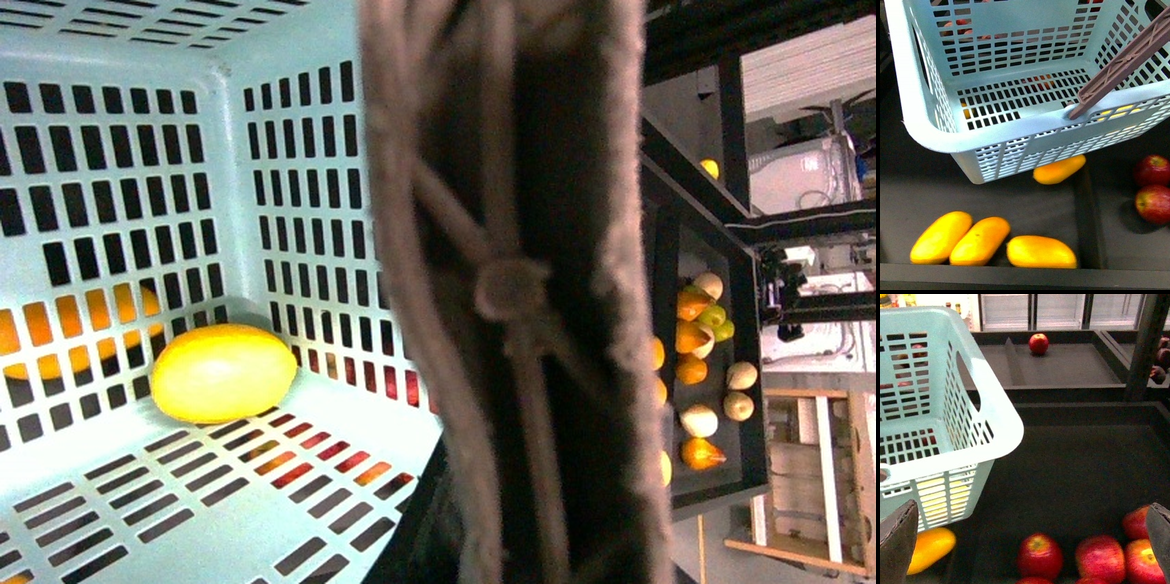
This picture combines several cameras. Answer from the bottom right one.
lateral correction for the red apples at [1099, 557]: right
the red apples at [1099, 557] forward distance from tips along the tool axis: 206 mm
